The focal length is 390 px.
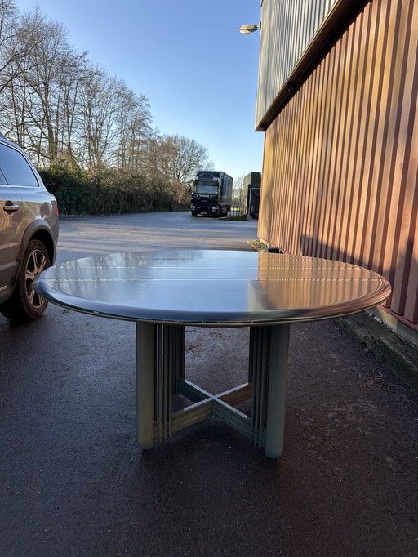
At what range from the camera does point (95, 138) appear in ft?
111

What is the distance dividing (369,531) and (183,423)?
108 cm

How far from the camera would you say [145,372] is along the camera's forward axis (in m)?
2.04

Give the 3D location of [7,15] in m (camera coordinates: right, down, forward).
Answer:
(-12.33, -16.14, 23.66)

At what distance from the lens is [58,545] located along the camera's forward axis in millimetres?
1569

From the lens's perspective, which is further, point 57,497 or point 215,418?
point 215,418

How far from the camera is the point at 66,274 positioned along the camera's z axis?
195cm

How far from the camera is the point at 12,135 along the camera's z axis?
84.6 ft

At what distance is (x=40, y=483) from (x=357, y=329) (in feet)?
10.8

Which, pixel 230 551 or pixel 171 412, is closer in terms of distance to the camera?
pixel 230 551

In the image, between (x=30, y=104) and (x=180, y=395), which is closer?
(x=180, y=395)

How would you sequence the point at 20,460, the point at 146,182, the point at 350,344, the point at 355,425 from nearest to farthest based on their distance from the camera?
the point at 20,460 < the point at 355,425 < the point at 350,344 < the point at 146,182

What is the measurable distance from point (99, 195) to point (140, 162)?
45.5 ft

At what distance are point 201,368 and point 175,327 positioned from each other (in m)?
1.23

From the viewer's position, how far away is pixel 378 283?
74.7 inches

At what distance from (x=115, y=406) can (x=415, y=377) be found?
2230 millimetres

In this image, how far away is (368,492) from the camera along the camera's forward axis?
191 centimetres

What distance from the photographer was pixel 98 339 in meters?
4.11

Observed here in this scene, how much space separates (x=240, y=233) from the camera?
1756 cm

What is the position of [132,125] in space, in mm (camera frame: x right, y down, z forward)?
(-7669, -15379, 38781)

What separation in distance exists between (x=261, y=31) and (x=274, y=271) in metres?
11.4

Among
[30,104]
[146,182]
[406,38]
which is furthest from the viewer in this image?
[146,182]

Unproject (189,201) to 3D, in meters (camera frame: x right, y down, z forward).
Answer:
(-2.56, -10.29, 51.50)
